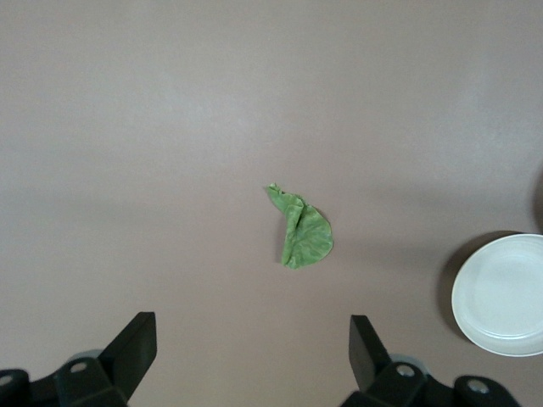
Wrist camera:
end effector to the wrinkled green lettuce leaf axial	14.6 inches
